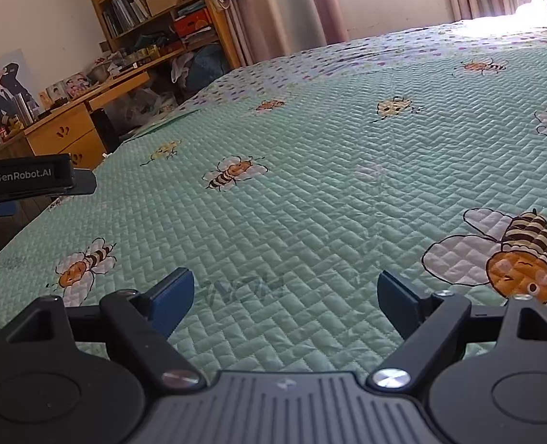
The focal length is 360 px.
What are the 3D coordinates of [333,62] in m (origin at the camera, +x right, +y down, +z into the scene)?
(0.224, -0.596, 1.240)

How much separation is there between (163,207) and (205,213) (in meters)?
0.118

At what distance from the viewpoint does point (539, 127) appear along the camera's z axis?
41.8 centimetres

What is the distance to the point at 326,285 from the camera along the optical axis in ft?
1.085

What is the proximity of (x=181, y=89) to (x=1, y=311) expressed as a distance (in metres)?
2.304

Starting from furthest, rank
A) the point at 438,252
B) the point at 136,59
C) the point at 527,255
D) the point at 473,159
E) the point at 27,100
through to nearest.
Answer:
the point at 136,59 → the point at 27,100 → the point at 473,159 → the point at 438,252 → the point at 527,255

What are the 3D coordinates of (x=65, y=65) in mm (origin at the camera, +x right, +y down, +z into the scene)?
(-1471, -1054, 2031)

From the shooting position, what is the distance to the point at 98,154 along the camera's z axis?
1.710m

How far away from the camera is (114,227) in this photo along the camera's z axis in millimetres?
609

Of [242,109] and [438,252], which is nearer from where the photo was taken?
[438,252]

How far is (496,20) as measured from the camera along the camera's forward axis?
118.7 centimetres

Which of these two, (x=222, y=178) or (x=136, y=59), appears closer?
(x=222, y=178)

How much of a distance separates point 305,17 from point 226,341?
8.105ft

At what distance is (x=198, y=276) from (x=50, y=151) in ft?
4.760

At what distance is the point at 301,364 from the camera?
26.7 cm

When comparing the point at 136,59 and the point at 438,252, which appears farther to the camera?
the point at 136,59

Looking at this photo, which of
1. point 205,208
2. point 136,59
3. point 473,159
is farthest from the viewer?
point 136,59

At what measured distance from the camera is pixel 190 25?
2.192 metres

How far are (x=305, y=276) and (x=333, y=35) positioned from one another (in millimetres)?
2388

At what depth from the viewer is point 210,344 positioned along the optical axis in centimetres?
31.2

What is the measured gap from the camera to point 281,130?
74.1cm

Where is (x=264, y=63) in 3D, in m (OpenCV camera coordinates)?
(-0.049, -0.798, 1.696)

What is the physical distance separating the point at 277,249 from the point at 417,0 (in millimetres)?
2505
